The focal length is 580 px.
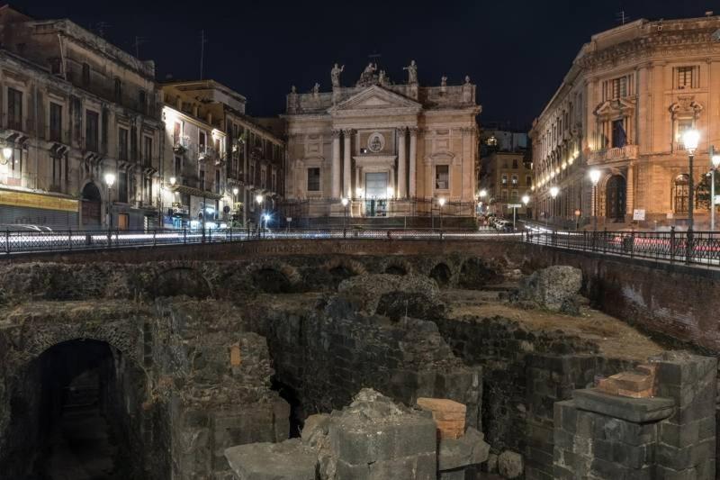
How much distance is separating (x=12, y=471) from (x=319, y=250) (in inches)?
1090

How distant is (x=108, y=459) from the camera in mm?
14914

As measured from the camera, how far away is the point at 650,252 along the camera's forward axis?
682 inches

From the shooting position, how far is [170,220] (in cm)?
4712

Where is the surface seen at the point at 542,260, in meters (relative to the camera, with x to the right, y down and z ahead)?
(9.89, 1.12, 31.45)

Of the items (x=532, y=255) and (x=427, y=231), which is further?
(x=427, y=231)

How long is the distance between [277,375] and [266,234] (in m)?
26.8

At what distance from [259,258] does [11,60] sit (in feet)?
58.8

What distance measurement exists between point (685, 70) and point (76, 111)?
4461 centimetres

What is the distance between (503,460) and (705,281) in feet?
20.2

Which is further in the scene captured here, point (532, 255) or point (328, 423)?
point (532, 255)

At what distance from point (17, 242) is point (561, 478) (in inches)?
681

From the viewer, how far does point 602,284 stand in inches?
793

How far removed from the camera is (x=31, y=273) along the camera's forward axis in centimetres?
1623

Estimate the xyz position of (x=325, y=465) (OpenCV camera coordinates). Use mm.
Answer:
(-375, 2438, 6281)

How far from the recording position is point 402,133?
6197 cm

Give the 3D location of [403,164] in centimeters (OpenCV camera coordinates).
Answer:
(467, -809, 6203)

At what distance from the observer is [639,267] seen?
16891mm

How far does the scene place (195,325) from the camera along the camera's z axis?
1081 centimetres

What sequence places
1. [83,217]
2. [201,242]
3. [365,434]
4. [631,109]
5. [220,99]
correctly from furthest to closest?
[220,99] → [631,109] → [83,217] → [201,242] → [365,434]

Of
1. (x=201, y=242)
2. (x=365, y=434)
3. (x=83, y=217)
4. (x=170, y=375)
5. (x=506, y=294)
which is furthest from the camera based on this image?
(x=83, y=217)

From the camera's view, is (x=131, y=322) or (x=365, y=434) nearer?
(x=365, y=434)

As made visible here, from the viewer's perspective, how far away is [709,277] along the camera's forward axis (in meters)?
13.1
